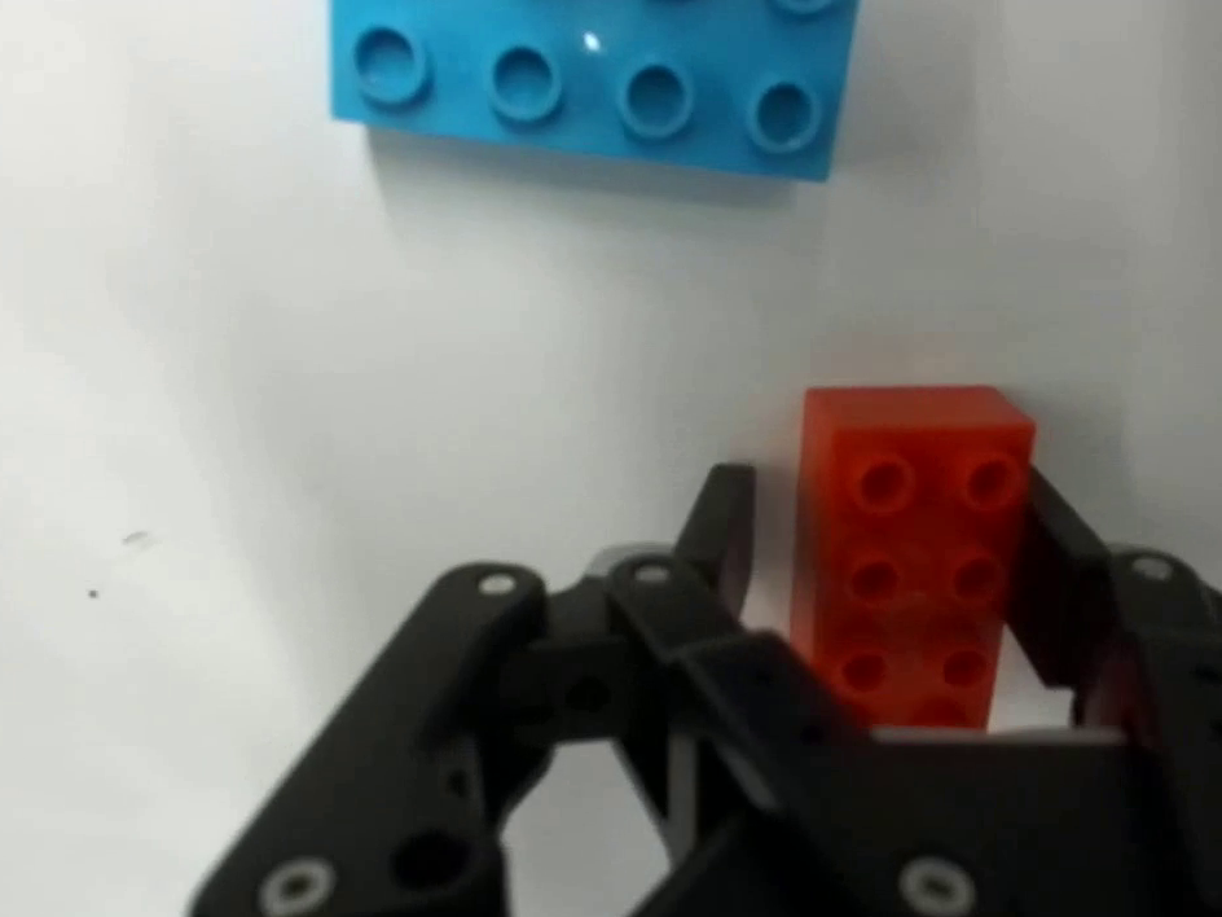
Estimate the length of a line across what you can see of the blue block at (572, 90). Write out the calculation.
Physical span ≈ 6.9 cm
Edge pixels: (332, 90), (843, 90)
Span in the image = 843 − 332 = 511 px
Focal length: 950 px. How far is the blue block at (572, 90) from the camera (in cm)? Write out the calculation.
Distance from the camera = focal length × physical span / span in the image = 950 × 6.9 / 511 = 12.8 cm
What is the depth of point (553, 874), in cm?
19.7
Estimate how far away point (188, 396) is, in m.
0.159
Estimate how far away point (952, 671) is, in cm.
16.4
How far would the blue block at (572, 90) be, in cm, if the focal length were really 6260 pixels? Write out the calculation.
Distance from the camera = focal length × physical span / span in the image = 6260 × 6.9 / 511 = 84.5 cm
